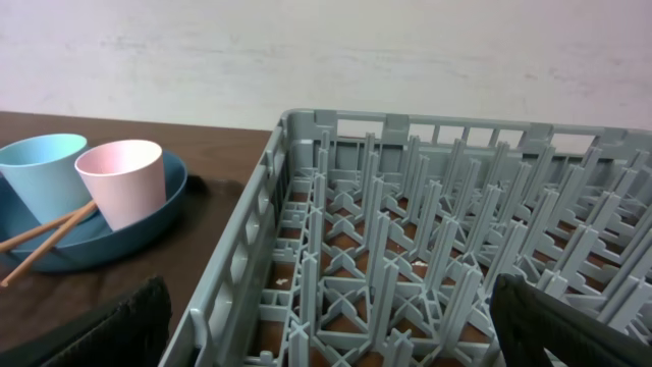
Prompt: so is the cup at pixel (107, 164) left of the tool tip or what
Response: Yes.

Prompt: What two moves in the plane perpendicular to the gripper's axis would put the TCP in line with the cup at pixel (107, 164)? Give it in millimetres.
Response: 226 left / 54 down

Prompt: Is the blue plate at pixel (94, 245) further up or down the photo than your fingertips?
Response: Up.

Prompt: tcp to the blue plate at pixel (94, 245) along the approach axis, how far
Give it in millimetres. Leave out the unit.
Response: 161

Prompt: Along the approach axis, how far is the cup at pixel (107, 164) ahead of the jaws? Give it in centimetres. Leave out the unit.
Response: 24.5

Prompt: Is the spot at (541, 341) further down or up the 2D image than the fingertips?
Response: Down.

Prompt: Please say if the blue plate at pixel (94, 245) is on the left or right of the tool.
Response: left

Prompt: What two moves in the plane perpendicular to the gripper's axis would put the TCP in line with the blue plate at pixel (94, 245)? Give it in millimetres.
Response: 198 left / 96 down

